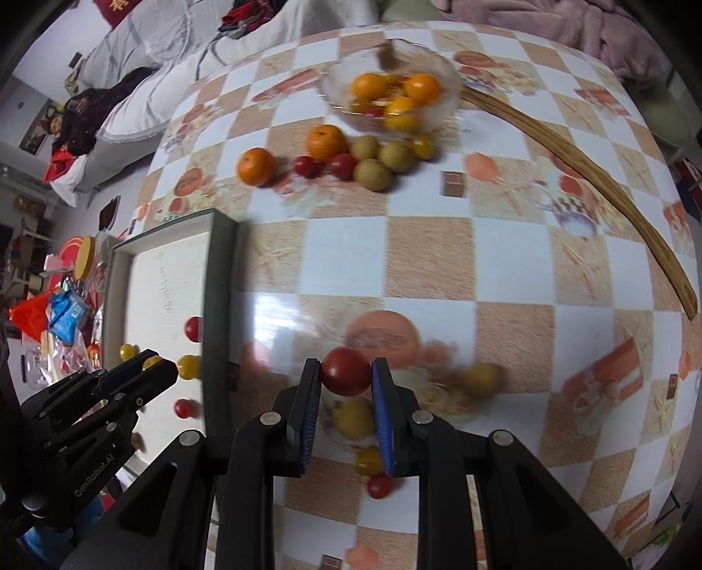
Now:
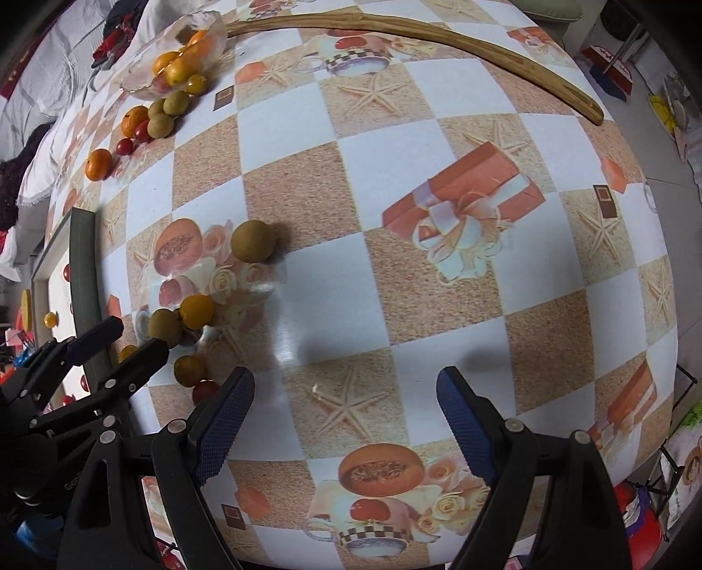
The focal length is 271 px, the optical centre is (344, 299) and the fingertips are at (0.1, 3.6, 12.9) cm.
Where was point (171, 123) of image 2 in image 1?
[388, 180]
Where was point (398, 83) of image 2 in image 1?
[600, 261]
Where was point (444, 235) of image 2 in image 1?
[588, 405]
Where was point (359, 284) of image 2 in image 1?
[534, 428]
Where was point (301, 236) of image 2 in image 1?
[512, 383]
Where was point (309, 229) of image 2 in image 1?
[519, 379]
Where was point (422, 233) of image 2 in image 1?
[579, 402]
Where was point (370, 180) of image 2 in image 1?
[565, 351]
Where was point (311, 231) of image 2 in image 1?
[519, 381]
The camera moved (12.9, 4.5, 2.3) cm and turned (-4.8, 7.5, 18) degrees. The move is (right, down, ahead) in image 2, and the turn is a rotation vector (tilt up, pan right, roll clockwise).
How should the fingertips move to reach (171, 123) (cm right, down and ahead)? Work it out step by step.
Match in image 1: (388, 180)
Lens distortion: too large to triangulate
Estimated depth: about 16.2 cm
Right of the camera: about -15.2 cm
Down from the camera: about -15.4 cm
From the fingertips = (right, down, depth) - fingertips = (-15.2, -15.4, 16.2) - (0.1, 3.6, 12.9) = (-15.3, -19.0, 3.3) cm
Between the fingers? no
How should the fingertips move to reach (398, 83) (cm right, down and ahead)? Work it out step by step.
Match in image 1: (600, 261)
Lens distortion: too large to triangulate
Estimated depth: about 14.0 cm
Right of the camera: about 3.7 cm
Down from the camera: about -14.9 cm
From the fingertips = (right, down, depth) - fingertips = (3.7, -14.9, 14.0) - (0.1, 3.6, 12.9) = (3.6, -18.5, 1.1) cm
Between the fingers? no
